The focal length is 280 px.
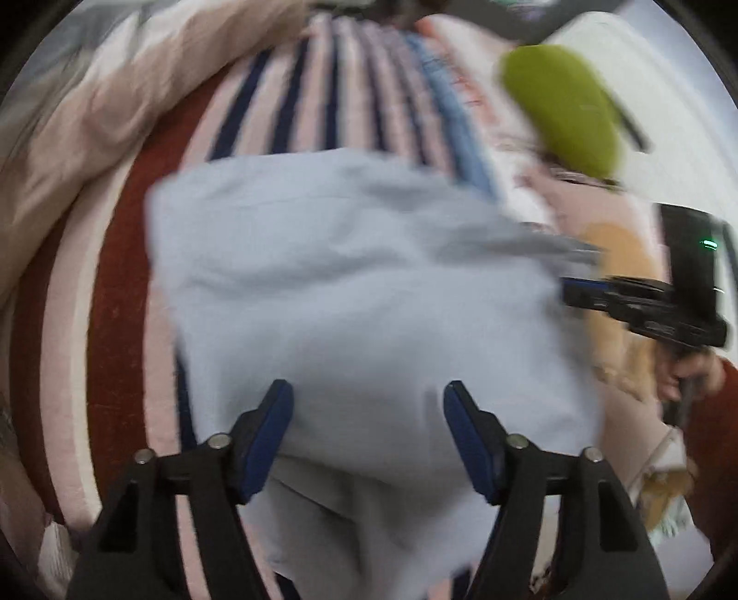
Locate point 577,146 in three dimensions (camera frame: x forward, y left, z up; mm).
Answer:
(381, -434, 338)

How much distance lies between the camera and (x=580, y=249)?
24.8 cm

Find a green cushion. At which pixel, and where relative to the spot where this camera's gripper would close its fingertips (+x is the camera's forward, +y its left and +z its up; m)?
[561,111], offset (0.227, -0.396, 0.440)

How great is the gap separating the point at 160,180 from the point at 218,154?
0.251 feet

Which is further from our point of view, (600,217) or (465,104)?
(465,104)

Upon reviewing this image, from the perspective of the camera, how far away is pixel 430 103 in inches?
16.38

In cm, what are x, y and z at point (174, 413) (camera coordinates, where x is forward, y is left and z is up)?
(18.9, 16.4, -8.7)

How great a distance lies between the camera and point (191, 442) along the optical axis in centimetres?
18.8

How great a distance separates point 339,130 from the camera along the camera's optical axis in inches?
12.86

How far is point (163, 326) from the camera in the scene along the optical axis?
0.20m

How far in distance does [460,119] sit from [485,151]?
0.09m

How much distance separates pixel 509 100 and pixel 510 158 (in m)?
0.17

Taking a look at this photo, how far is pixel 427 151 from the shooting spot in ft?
1.20

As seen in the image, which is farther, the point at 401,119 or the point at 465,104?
the point at 465,104

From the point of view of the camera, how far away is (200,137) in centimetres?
25.9

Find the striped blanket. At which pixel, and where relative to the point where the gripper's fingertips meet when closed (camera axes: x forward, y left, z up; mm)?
(323, 106), offset (201, 63, 336)

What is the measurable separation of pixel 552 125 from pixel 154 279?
713 mm

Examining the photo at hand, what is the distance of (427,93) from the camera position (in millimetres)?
425

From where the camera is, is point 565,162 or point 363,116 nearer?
point 363,116

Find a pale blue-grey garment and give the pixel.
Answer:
(360,296)
